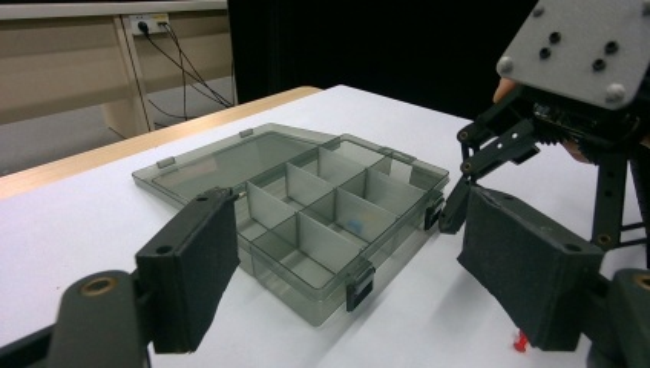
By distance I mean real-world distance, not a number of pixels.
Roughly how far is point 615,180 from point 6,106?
1791 mm

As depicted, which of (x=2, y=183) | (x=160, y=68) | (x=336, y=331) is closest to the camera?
(x=336, y=331)

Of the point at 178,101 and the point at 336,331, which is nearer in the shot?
the point at 336,331

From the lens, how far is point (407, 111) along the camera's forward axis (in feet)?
1.904

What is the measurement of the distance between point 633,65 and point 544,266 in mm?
103

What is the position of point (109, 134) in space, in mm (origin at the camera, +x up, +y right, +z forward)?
(302, -1291, 1977)

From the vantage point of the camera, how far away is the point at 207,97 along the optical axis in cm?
205.7

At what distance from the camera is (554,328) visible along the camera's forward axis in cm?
7.2

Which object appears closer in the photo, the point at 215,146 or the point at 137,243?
the point at 137,243

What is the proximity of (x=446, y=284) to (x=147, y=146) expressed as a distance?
0.430m

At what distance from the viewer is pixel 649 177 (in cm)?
16.7

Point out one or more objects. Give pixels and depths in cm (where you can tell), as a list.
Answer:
- box (307,201)
- blue pin (353,226): 30.0 cm

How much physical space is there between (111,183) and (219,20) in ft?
5.043

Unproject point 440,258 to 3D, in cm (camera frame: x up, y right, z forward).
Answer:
(-6.3, 9.9, 28.5)

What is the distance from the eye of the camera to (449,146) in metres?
0.464

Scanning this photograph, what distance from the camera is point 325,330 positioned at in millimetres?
224

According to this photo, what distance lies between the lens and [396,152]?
0.360m

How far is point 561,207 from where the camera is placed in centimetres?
35.3
